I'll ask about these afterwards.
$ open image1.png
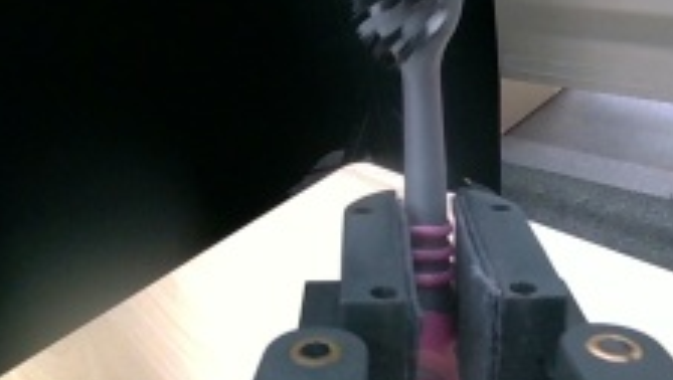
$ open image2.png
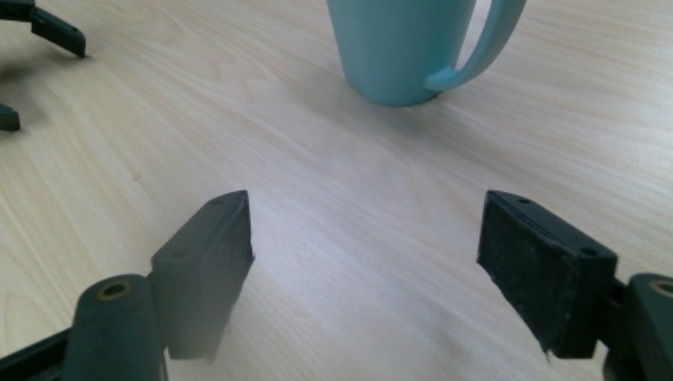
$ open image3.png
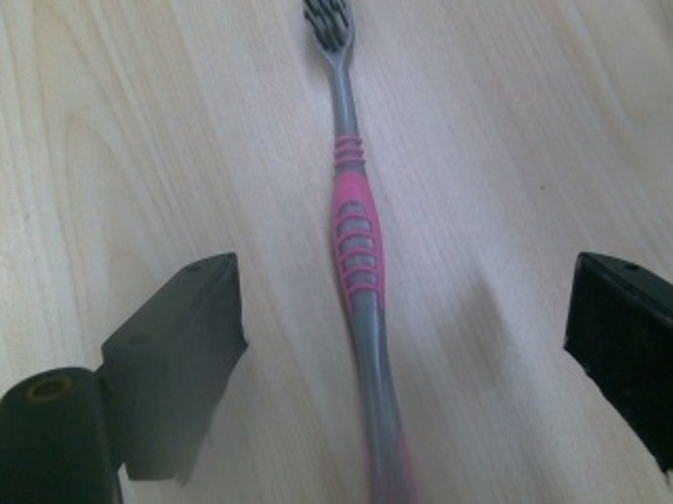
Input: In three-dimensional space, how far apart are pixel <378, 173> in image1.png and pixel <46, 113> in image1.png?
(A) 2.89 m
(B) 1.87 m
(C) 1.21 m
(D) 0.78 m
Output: (D)
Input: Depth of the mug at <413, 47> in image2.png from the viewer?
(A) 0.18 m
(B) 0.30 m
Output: (A)
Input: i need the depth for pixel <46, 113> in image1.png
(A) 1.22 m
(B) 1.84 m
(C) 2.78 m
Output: (A)
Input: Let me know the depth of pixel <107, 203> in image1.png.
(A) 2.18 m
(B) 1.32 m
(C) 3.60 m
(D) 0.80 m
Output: (B)
